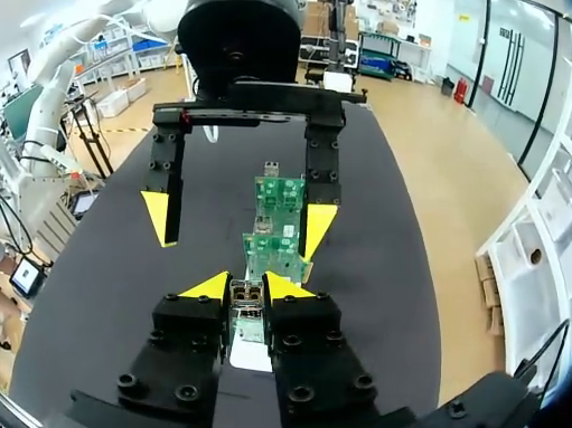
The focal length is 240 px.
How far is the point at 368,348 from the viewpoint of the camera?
0.271 meters

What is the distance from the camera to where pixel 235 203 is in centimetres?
42.3

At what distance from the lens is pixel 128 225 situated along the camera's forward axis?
37.1 cm

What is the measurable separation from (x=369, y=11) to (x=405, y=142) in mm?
2581

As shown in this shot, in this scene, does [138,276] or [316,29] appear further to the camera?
[316,29]

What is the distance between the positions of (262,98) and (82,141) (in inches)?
118.37

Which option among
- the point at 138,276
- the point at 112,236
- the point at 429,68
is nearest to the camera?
the point at 138,276

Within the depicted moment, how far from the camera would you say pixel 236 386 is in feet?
0.766

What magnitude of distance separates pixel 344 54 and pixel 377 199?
2.211 meters

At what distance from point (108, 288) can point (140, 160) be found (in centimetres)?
33.9

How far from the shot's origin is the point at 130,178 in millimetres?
451

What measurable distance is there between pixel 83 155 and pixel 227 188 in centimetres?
239.8

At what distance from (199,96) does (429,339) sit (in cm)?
41.1

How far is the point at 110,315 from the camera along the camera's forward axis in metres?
0.261

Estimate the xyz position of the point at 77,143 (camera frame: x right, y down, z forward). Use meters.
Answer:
(-2.426, -0.771, 1.878)

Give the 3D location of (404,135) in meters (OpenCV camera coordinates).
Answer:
(1.163, -0.709, 1.979)

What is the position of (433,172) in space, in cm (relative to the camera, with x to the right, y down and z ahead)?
(124.0, -30.1, 166.6)

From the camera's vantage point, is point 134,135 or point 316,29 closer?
point 134,135

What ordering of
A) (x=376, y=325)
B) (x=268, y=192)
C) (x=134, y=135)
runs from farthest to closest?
(x=134, y=135)
(x=376, y=325)
(x=268, y=192)

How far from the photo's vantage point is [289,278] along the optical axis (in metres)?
0.271

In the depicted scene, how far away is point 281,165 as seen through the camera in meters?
0.497

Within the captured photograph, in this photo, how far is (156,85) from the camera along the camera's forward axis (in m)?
2.821

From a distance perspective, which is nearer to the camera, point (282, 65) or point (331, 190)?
point (282, 65)
